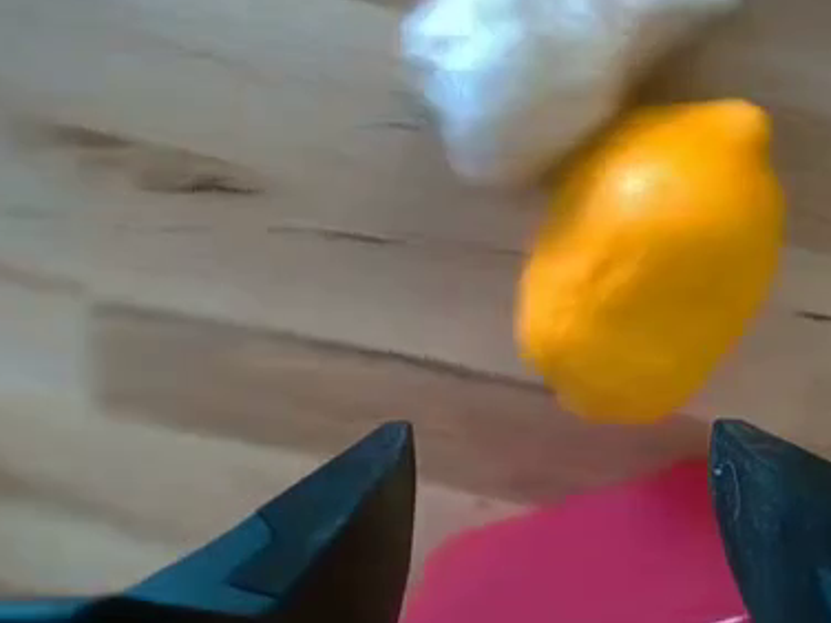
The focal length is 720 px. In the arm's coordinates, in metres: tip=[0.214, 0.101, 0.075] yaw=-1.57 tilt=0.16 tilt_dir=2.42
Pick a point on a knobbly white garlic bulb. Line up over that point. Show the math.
Knobbly white garlic bulb: pixel (535, 29)
Spot straight below the gripper: (582, 326)
Gap right in the image ≈ -0.011 m
Gap up in the image ≈ 0.055 m
Image right, in the arm's axes = (cos(yaw), sin(yaw)) = (cos(-1.57), sin(-1.57)) = (0.001, -1.000)
Image up, in the arm's axes = (-sin(yaw), cos(yaw)) = (1.000, 0.001)
Move = gap right · image right + gap up · image up = -0.011 · (0.001, -1.000) + 0.055 · (1.000, 0.001) = (0.055, 0.011) m
New position = tip + move = (0.214, 0.101) + (0.055, 0.011) = (0.269, 0.112) m
Length of the move = √(0.055² + 0.011²) = 0.056 m
Already lined up (within 0.02 m)? 0.056 ≥ 0.02, so no
